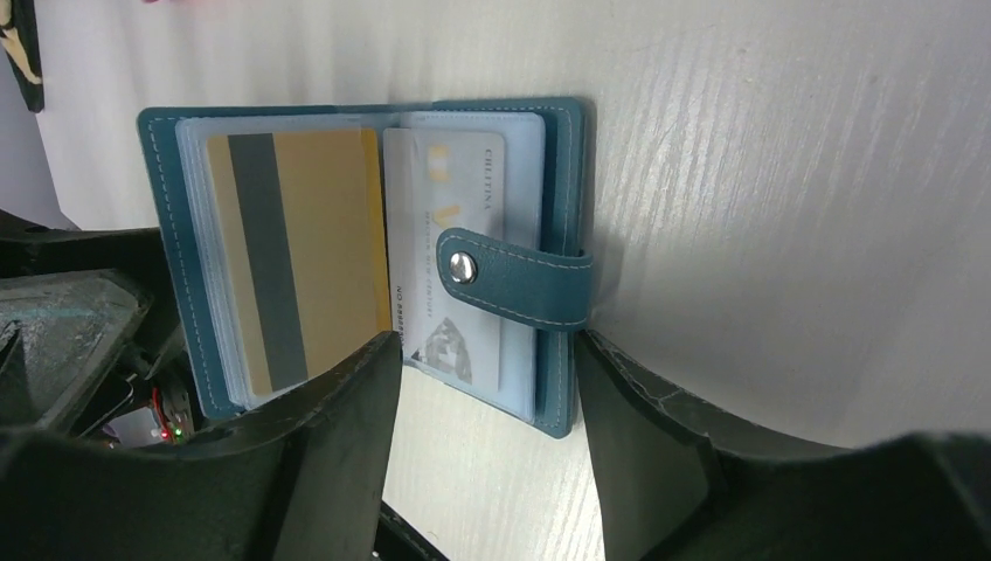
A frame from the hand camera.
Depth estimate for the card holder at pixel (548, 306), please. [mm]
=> 133
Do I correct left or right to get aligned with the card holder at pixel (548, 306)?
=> right
